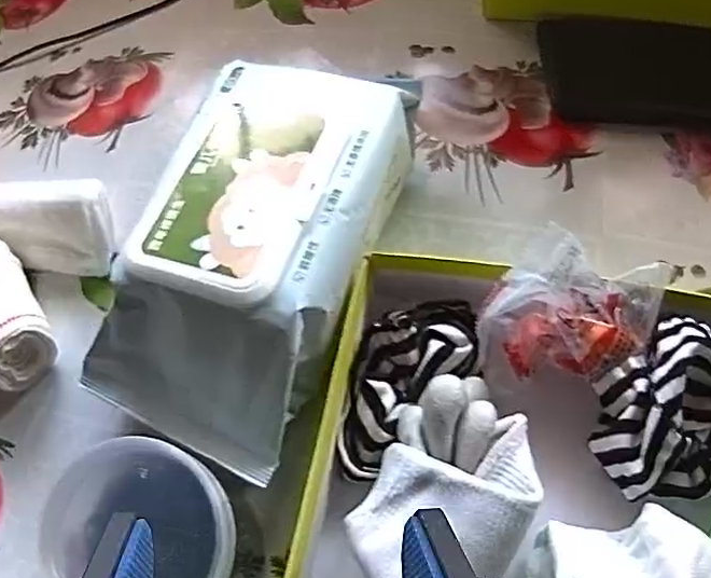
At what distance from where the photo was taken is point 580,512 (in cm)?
23.9

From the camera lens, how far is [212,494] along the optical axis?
0.663 ft

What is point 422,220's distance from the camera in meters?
0.311

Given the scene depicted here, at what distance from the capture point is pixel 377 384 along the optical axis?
246mm

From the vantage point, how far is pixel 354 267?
0.258m

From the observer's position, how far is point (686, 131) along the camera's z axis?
1.058 feet

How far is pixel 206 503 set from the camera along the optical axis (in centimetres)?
20.1

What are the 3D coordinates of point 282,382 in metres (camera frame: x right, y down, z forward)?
(-0.026, 0.033, 0.232)

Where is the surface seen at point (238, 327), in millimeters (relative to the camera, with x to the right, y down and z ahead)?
(-41, 13, 231)

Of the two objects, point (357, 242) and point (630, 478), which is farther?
point (357, 242)

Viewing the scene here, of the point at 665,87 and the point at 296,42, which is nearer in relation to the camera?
the point at 665,87

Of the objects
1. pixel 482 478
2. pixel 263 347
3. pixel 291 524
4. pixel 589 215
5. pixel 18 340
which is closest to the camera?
pixel 482 478

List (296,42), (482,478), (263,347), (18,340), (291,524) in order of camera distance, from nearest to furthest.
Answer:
1. (482,478)
2. (263,347)
3. (291,524)
4. (18,340)
5. (296,42)

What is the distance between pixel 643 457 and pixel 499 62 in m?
0.235

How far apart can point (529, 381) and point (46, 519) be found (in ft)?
0.627

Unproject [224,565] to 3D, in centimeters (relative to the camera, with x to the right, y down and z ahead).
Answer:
(-4.0, 8.8, 19.4)

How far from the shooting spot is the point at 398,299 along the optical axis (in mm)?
269

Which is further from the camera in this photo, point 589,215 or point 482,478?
point 589,215

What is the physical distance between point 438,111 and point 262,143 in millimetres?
123

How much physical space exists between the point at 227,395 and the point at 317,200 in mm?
80

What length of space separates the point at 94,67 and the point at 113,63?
0.014 meters

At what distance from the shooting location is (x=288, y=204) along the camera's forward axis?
9.57 inches

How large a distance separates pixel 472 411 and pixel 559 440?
6.0 cm
